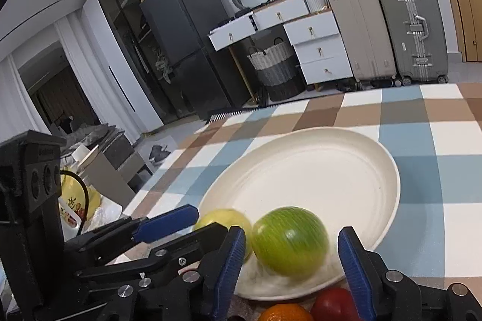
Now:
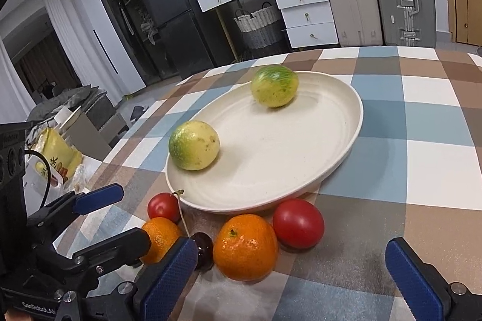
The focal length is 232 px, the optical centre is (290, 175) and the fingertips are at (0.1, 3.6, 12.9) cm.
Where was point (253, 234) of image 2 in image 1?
out of view
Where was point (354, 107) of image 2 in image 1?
[388, 170]
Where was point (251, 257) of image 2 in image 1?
out of view
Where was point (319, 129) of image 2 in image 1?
[352, 196]
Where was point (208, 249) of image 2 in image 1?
out of view
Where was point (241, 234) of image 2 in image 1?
out of view
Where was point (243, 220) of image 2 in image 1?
[283, 312]
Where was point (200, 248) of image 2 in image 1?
out of view
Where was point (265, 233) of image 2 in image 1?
out of view
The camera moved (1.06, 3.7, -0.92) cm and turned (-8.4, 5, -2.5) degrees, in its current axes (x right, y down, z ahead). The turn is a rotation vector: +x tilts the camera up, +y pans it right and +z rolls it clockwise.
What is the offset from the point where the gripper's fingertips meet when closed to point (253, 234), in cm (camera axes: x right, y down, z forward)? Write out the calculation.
Same point in image 1: out of view, so can't triangulate
Estimated depth ~ 13.7 cm
Right of the camera ~ -2.3 cm
Down from the camera ~ 3.6 cm
From the fingertips = (right, down, depth) - fingertips = (-2.3, 3.6, 13.7) - (0.1, 3.6, 12.9) = (-2.4, 0.0, 0.8) cm
Between the fingers? maybe
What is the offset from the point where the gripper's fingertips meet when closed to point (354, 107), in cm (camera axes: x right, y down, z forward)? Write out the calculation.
Same point in image 1: (388, 170)
Lens distortion: too large to triangulate
Estimated depth ~ 21.2 cm
Right of the camera ~ 6.2 cm
Down from the camera ~ -6.6 cm
From the fingertips = (right, down, depth) - fingertips = (6.2, -6.6, 21.2) - (0.1, 3.6, 12.9) = (6.1, -10.2, 8.3) cm
Between the fingers? no
